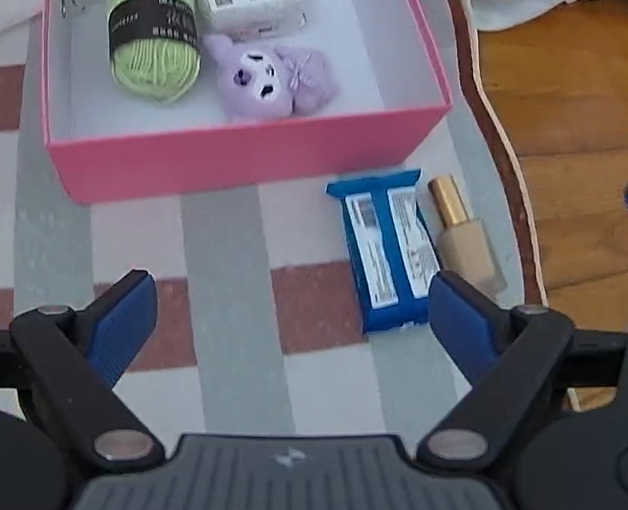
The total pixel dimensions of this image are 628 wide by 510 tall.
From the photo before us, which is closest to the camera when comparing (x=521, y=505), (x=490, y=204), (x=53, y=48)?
(x=521, y=505)

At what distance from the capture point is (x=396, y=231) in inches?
17.36

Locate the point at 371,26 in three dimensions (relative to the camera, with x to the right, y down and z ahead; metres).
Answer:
(0.054, -0.206, 0.484)

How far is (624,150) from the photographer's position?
55.7 cm

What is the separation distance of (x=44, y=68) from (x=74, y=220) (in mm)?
125

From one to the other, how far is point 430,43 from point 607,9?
0.414m

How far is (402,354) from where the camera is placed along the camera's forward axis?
0.434 meters

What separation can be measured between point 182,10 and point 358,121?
0.168 meters

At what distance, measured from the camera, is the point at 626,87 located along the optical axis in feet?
1.931

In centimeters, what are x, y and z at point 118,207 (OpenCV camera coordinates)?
(-14.9, -3.4, 41.7)

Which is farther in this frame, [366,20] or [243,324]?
[366,20]

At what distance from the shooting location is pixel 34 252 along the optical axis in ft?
1.284

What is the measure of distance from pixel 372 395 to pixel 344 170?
181 mm

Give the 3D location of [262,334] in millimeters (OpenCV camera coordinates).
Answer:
(-37, 59, 415)

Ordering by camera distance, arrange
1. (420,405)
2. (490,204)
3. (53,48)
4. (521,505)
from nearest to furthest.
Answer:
(521,505) < (53,48) < (420,405) < (490,204)

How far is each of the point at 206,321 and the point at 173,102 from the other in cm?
18.1

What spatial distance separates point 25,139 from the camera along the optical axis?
41.3 centimetres

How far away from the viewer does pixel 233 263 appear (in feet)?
1.395

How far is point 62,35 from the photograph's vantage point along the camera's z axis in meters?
0.399

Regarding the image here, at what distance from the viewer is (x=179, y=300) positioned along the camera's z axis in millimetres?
408

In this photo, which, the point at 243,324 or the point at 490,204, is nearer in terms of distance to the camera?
the point at 243,324

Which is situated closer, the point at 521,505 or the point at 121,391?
the point at 521,505

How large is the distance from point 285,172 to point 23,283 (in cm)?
21.9
